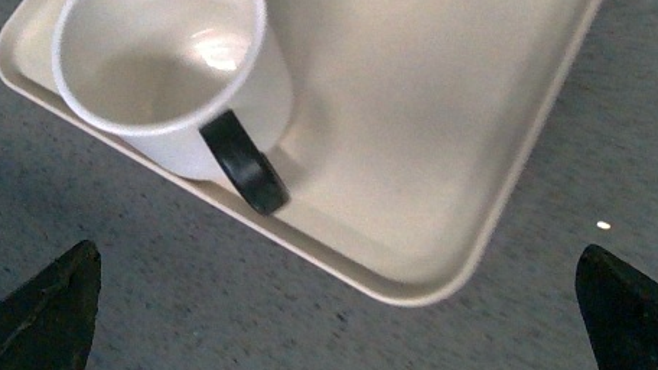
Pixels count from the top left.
Which direction, left or right, aligns the end effector with the mug?

left

